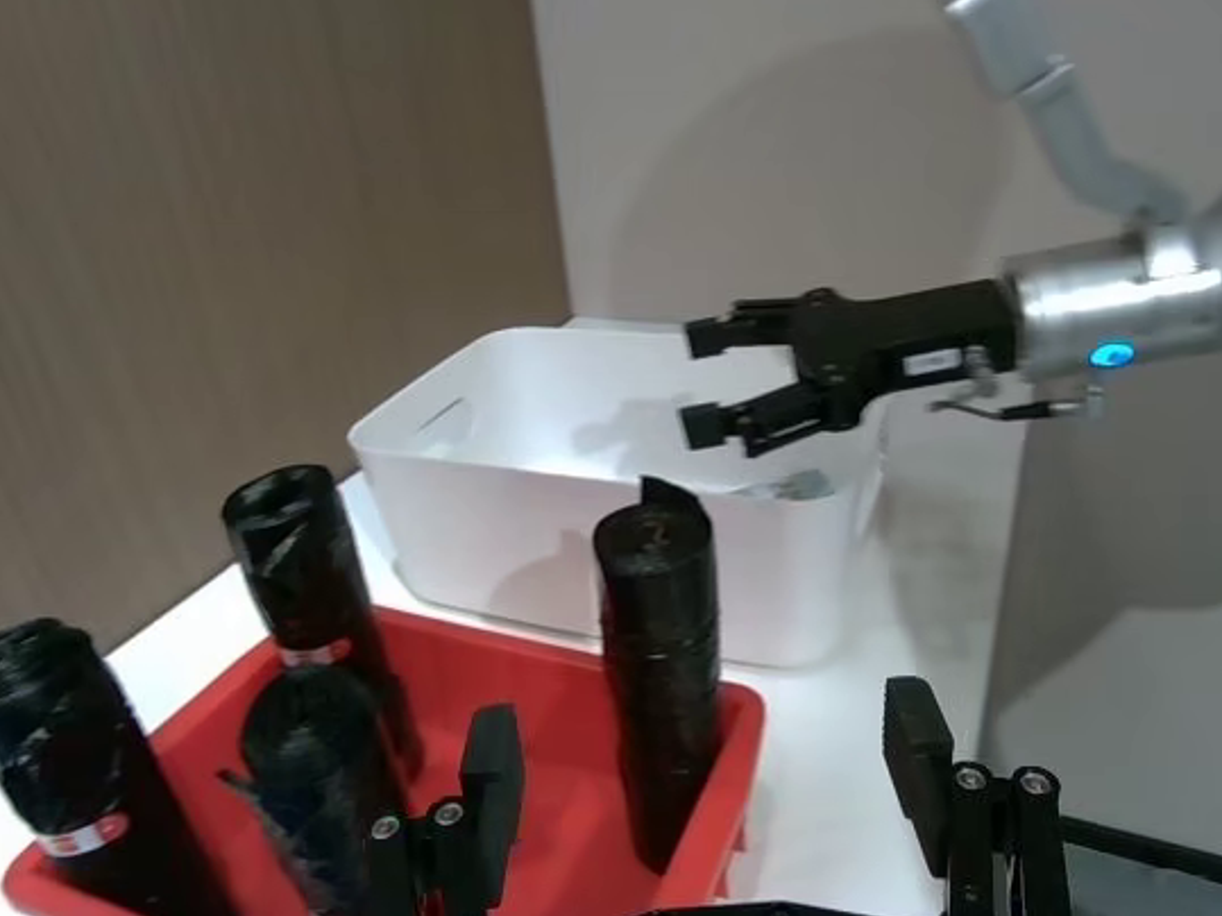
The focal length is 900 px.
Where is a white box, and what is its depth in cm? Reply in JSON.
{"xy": [522, 438], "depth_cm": 68.6}
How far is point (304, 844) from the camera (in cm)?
24.3
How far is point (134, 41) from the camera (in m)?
0.52
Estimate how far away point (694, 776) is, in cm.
34.6
